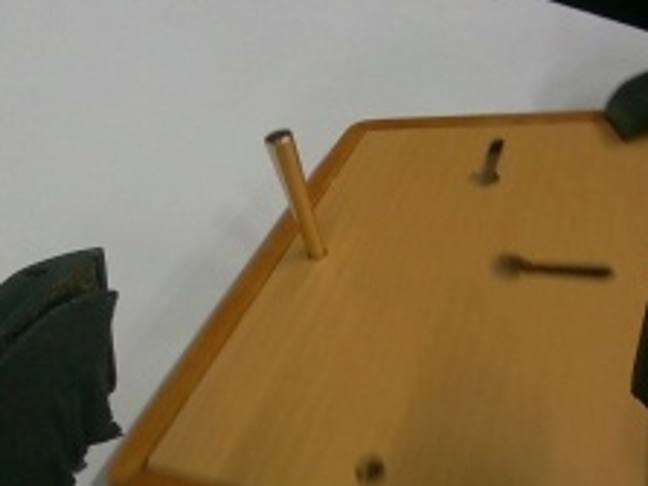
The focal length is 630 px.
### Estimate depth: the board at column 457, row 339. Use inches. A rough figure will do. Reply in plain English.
The board at column 457, row 339 sits 6 in from the camera.

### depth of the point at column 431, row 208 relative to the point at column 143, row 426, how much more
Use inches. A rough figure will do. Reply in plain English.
In this image, the point at column 431, row 208 is behind the point at column 143, row 426 by roughly 2 in.

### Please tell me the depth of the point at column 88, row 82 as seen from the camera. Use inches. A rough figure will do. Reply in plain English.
The point at column 88, row 82 is at a depth of 11 in.

